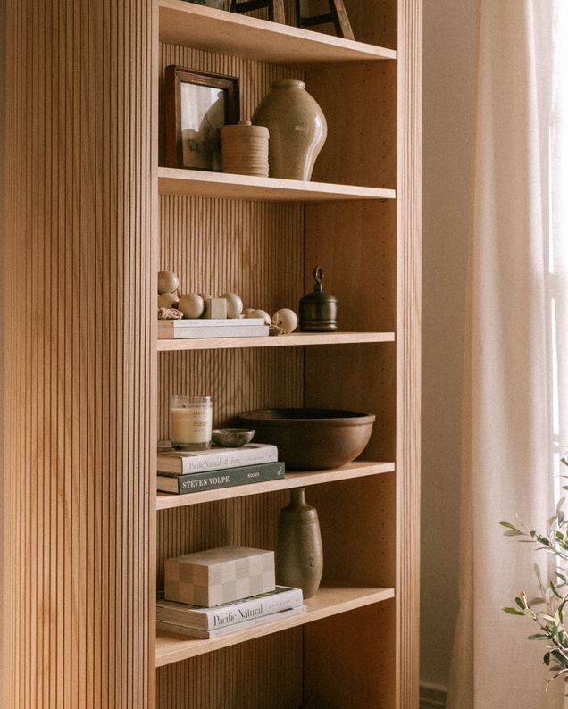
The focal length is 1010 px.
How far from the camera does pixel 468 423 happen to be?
104 inches

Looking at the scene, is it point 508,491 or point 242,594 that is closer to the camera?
point 242,594

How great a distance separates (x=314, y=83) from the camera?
8.67ft

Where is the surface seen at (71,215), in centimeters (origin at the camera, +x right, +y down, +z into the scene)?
(-40, -26, 188)

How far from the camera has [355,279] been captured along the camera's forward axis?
8.39 feet

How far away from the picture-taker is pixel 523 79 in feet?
8.33

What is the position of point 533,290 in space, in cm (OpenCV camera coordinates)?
(63, -16, 255)

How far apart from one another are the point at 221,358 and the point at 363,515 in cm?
54

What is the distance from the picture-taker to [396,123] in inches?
96.2

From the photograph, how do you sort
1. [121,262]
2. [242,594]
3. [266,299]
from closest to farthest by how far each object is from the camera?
[121,262] < [242,594] < [266,299]

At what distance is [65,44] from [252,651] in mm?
1547

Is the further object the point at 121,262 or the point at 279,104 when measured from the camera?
the point at 279,104

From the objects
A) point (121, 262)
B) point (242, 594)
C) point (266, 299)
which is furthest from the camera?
point (266, 299)

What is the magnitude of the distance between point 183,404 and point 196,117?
64 centimetres

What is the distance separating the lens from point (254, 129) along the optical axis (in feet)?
7.16

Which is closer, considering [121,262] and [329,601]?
[121,262]

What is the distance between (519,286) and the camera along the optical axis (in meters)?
2.57

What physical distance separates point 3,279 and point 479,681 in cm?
157

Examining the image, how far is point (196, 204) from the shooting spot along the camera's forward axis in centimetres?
239

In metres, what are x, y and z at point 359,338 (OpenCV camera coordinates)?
(0.18, -0.04, 2.38)

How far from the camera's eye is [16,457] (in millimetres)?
1994

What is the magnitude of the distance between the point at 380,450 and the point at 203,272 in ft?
2.04

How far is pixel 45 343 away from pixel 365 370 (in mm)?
913
